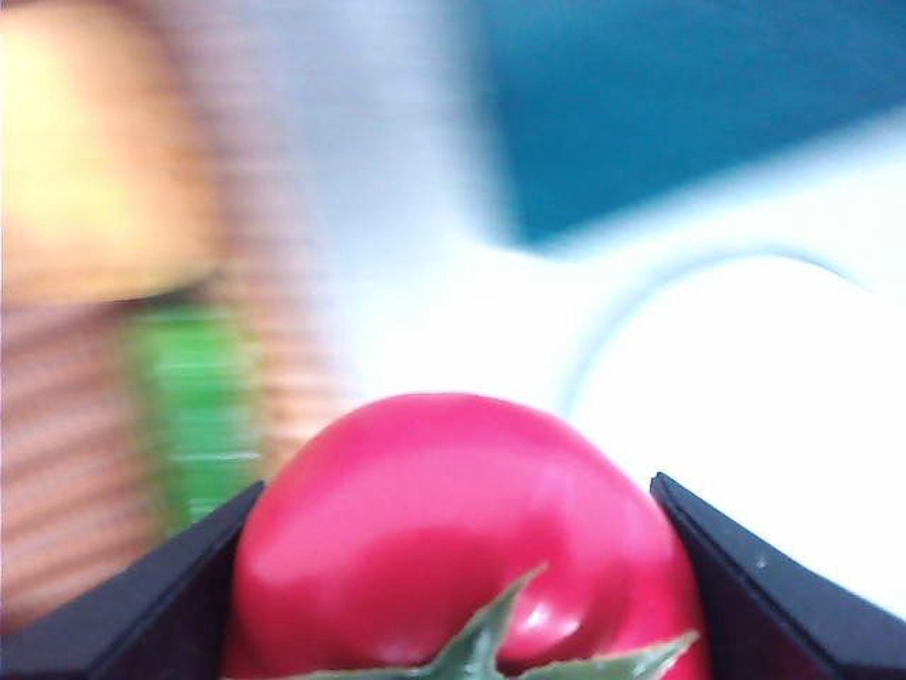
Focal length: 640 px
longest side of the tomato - 6.3 cm
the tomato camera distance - 8.1 cm
